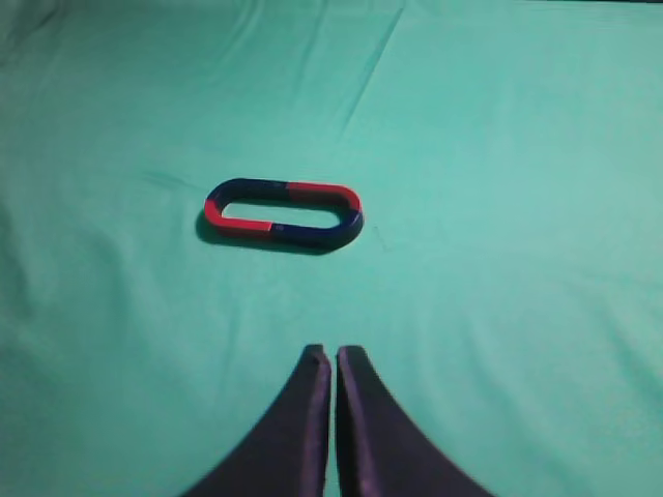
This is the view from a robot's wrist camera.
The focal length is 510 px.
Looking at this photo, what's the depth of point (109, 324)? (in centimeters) Around 46 centimeters.
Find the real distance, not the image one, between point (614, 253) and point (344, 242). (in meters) Approximately 0.23 meters.
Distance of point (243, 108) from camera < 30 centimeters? No
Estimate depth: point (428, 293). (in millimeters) 432 millimeters, roughly.
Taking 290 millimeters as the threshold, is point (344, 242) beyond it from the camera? Yes
